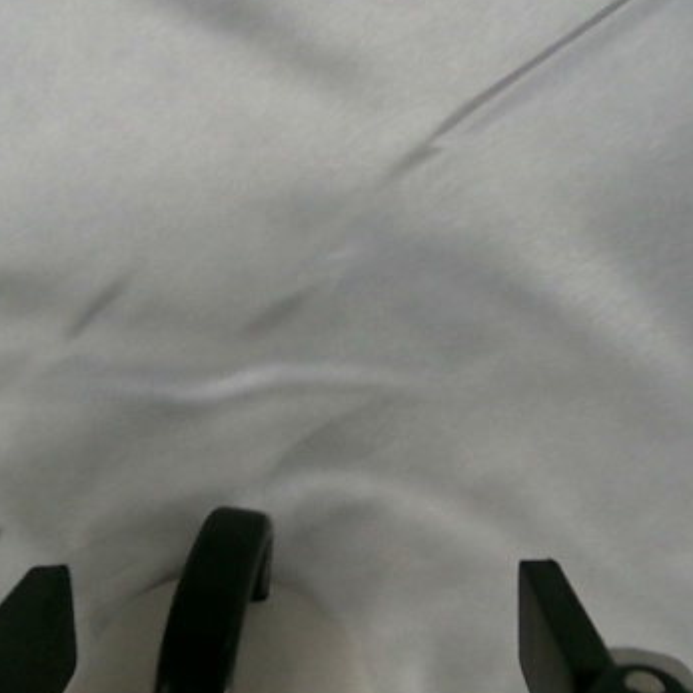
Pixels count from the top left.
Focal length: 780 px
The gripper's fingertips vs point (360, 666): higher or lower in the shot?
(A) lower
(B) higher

B

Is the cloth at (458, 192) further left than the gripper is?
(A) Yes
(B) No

B

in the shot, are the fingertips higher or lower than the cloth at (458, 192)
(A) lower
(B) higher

A

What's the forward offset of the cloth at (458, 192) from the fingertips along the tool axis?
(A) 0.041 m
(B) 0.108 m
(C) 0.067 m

A

